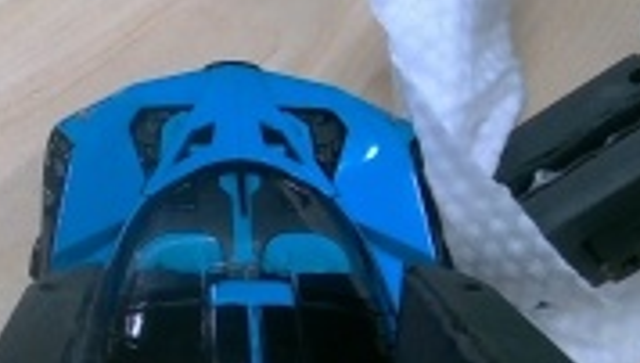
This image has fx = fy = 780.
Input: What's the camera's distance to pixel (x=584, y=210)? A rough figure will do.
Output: 13 cm
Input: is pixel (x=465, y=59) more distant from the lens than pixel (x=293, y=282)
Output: yes
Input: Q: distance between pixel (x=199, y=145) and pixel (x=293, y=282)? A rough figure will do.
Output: 4 cm
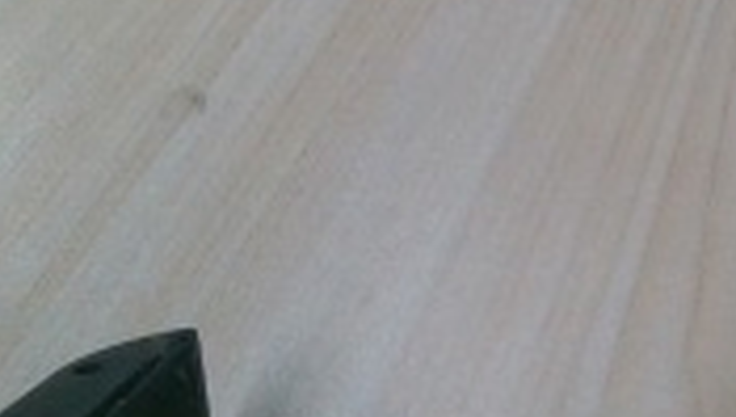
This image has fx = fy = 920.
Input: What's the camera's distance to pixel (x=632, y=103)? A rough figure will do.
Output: 12 cm
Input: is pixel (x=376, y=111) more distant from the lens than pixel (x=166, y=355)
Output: yes
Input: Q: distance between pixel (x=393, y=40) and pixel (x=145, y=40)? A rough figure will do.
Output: 4 cm
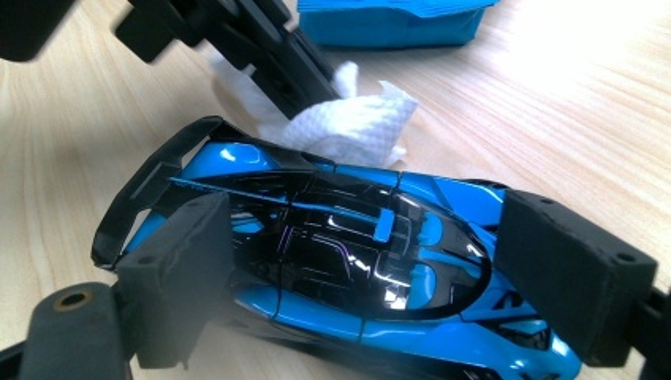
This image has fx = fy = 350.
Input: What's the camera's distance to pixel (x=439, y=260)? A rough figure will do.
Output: 10 cm
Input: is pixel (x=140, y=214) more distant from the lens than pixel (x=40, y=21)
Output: no
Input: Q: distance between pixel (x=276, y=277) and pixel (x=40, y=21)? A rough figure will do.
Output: 15 cm
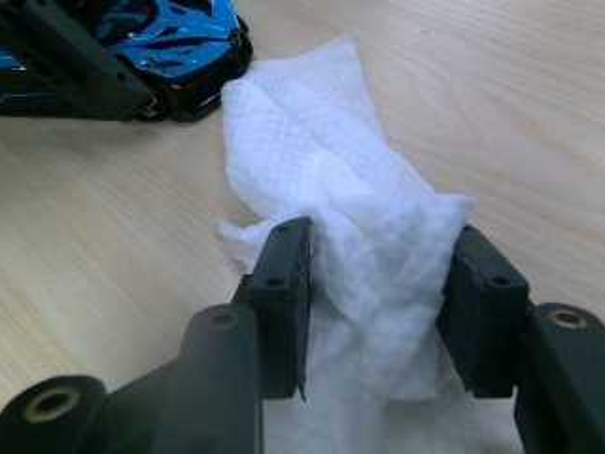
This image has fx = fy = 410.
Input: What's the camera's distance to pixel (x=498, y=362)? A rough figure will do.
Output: 7 cm
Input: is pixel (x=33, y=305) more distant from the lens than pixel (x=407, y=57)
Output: no
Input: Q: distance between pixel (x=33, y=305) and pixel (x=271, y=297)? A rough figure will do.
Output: 9 cm
